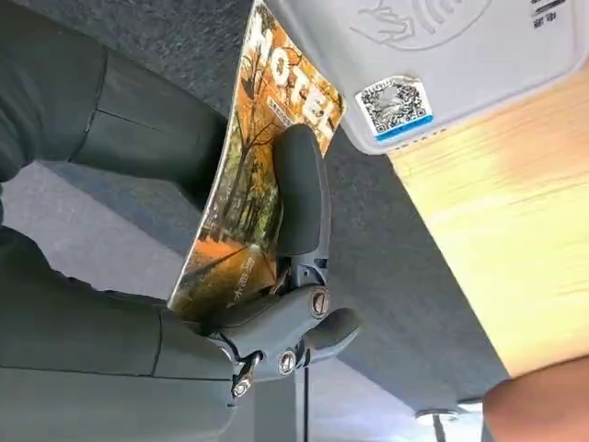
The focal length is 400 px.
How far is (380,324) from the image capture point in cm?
211.4

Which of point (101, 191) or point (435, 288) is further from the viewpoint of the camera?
point (435, 288)

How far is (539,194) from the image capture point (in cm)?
23.1

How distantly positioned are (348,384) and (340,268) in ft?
5.34

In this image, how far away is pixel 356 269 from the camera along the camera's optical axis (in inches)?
66.52

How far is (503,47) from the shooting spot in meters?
0.13

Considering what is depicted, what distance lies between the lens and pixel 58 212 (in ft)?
4.57

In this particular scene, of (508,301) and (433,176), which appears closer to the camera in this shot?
(433,176)

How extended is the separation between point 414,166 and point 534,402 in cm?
34.7

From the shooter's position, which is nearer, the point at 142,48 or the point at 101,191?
the point at 142,48

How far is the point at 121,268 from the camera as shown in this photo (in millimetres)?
1703

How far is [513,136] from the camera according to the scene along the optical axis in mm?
200

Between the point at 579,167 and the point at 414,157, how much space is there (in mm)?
89

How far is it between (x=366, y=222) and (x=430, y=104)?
1.30 metres

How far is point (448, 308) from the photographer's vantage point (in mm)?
1960

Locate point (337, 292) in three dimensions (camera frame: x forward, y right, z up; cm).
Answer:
(184.6, 19.6, -32.9)

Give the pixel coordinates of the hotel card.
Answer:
(255, 175)

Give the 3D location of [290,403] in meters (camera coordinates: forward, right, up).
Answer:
(1.150, -0.013, -0.531)
